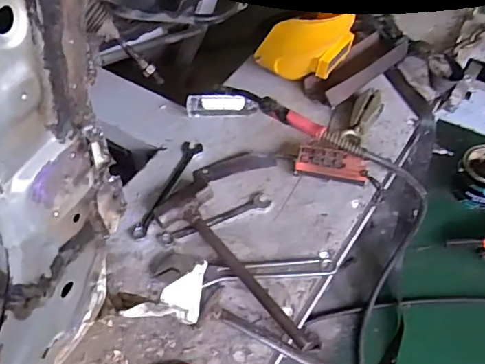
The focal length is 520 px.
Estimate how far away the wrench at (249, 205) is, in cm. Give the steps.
Edges: (158, 238), (268, 198)
True size across the view ≈ 25.4 cm
Size in pixels = √((268 − 158)² + (238 − 198)²) = 117 px
Distance = focal length × true size / size in pixels = 520 × 25.4 / 117 = 112.9 cm
